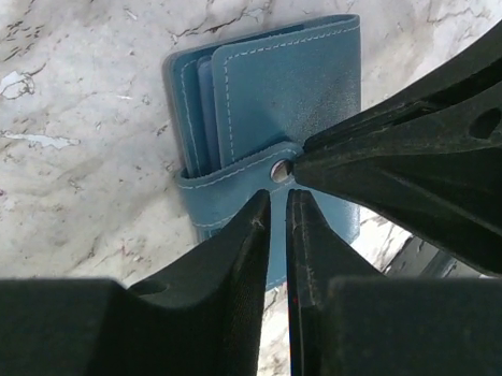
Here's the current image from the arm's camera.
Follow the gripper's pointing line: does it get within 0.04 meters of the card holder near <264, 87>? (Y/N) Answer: Y.
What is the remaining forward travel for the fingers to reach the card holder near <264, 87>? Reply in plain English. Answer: Moving straight along its axis, the tool tip reaches the level of the card holder near <264, 87> after 3.4 centimeters.
